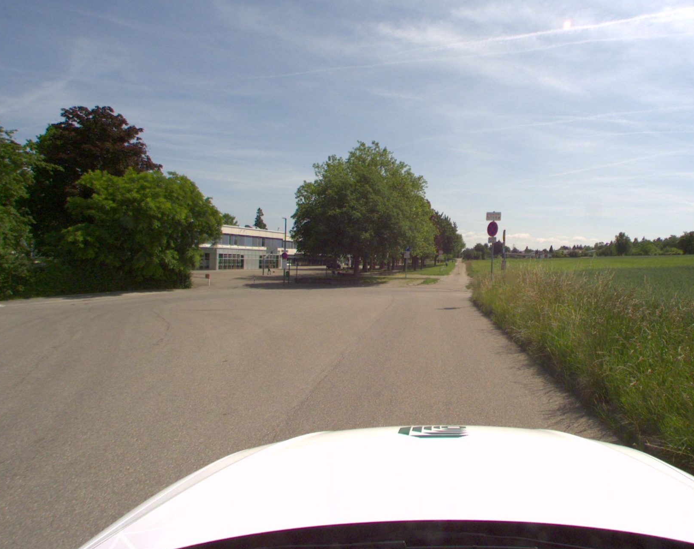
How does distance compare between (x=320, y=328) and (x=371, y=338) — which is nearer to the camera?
(x=371, y=338)

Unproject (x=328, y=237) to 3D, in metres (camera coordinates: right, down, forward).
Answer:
(-1.25, -3.19, 37.20)

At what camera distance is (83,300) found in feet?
95.7

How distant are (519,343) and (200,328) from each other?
8.67 metres

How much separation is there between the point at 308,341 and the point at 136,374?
3.17 metres

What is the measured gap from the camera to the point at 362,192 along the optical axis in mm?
38338

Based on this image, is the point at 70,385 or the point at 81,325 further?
the point at 81,325

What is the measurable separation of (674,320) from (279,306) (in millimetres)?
15982

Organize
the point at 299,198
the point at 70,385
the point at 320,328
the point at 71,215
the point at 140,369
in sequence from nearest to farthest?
1. the point at 70,385
2. the point at 140,369
3. the point at 320,328
4. the point at 71,215
5. the point at 299,198

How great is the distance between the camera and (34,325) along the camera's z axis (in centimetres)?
1522

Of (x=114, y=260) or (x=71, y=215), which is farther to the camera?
(x=71, y=215)

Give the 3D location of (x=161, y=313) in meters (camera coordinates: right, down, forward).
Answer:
(-6.75, 1.46, 17.51)

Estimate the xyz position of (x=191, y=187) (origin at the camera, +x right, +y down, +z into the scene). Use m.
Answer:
(-12.30, -7.11, 37.55)

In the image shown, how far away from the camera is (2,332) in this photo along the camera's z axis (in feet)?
44.6

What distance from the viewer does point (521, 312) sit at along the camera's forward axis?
835cm

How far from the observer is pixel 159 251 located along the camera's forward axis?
3537cm

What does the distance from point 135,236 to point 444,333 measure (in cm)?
2892

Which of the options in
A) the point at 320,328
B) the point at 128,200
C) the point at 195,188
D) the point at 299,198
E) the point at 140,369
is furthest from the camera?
the point at 299,198

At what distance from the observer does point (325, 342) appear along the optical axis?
8979mm

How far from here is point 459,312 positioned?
1331 centimetres

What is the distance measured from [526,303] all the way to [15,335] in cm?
1311

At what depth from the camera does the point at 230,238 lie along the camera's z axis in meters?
84.2

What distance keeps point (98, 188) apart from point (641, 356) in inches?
1340
